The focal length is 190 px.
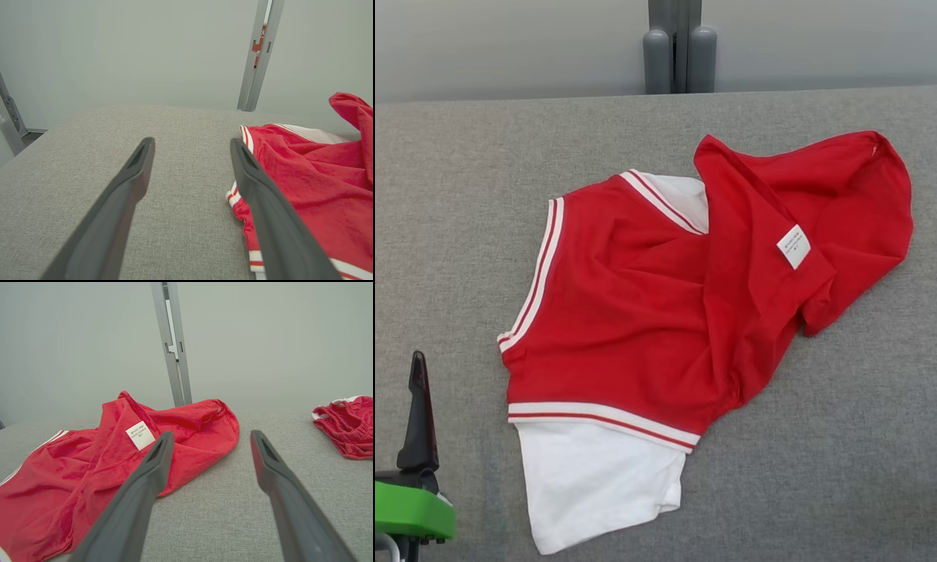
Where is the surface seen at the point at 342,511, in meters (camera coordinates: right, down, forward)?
(0.175, 0.102, 0.195)

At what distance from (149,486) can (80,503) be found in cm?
18.8

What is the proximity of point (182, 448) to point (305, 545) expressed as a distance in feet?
0.744

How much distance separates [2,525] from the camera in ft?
0.803

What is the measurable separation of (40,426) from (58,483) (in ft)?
1.153

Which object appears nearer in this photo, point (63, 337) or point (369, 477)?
point (369, 477)

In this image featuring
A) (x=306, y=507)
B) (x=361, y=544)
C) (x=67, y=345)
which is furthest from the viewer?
(x=67, y=345)

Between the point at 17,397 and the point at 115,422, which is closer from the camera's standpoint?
the point at 115,422

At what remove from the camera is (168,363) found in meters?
0.750

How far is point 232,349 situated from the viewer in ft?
2.218

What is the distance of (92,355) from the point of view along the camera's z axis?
0.792m

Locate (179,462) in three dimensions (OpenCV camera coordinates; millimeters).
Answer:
(-9, 55, 264)

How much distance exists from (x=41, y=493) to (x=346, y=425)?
45.7cm

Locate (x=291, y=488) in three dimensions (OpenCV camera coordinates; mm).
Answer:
(39, 25, 67)

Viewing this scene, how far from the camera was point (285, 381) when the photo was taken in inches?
27.31

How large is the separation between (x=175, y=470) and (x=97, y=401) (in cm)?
75.7

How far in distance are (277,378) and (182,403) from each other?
39.2 cm

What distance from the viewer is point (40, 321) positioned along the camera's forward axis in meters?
0.763

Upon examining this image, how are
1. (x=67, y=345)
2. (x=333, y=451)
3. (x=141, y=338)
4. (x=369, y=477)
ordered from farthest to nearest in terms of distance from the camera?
(x=67, y=345) > (x=141, y=338) > (x=333, y=451) > (x=369, y=477)

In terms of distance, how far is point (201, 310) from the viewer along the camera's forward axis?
2.089 feet

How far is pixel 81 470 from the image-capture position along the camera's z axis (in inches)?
11.25

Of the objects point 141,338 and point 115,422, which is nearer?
point 115,422

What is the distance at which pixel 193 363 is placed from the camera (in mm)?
729
